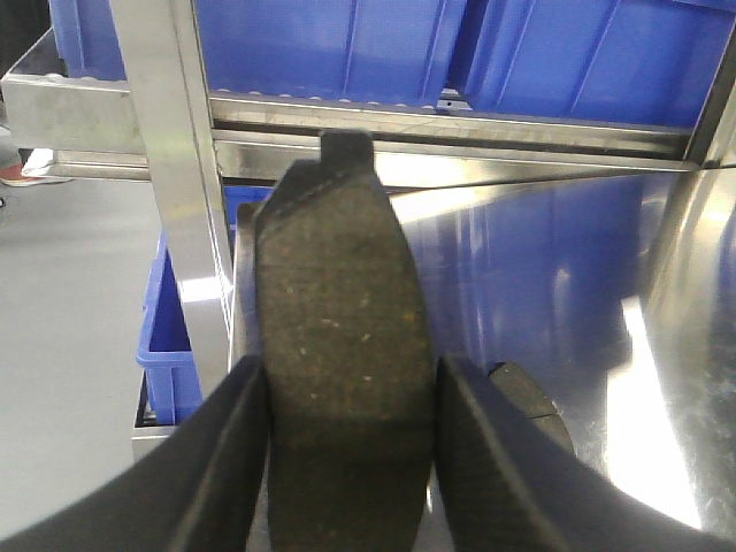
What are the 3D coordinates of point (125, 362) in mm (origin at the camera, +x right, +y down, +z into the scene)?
(-577, 282, 1449)

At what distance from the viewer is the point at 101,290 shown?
167.7 centimetres

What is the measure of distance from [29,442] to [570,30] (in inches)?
52.66

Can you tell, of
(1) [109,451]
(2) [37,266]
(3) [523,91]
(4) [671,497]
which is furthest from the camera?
(2) [37,266]

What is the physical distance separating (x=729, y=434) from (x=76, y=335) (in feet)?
5.018

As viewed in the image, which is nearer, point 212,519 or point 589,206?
point 212,519

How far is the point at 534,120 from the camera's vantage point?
66.2 cm

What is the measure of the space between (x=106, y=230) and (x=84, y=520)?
6.649 ft

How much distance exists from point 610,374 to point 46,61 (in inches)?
25.06

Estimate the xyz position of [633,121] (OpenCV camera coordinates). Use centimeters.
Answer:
(35.7, -16.6, 73.0)

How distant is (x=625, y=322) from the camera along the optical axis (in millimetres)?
448

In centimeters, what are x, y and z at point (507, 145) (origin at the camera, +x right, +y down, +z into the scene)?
(18.2, -12.6, 67.4)

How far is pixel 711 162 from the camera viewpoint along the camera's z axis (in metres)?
0.674

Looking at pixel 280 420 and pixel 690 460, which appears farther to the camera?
pixel 690 460

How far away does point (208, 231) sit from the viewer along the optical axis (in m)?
0.601

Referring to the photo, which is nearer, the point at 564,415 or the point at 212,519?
the point at 212,519

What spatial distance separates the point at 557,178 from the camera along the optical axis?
658 millimetres

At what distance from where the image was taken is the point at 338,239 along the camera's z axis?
111 mm

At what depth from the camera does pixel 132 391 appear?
136.9 centimetres

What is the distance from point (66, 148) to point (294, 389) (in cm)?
56.3

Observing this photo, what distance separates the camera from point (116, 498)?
0.070 metres

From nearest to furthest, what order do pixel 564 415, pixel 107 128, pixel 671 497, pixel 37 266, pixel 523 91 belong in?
pixel 671 497
pixel 564 415
pixel 107 128
pixel 523 91
pixel 37 266

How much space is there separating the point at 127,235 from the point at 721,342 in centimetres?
180.0
